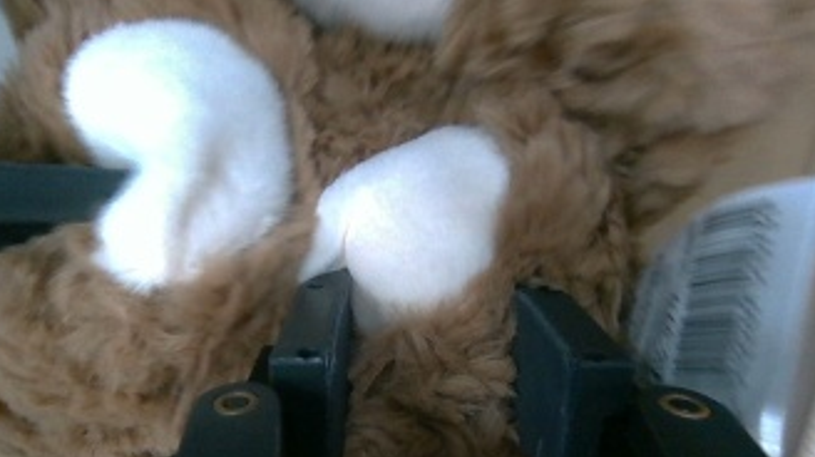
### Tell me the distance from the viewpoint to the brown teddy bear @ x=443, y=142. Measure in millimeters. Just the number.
84

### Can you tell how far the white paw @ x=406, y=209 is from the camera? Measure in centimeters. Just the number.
8.1

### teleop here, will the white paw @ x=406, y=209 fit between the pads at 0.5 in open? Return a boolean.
False

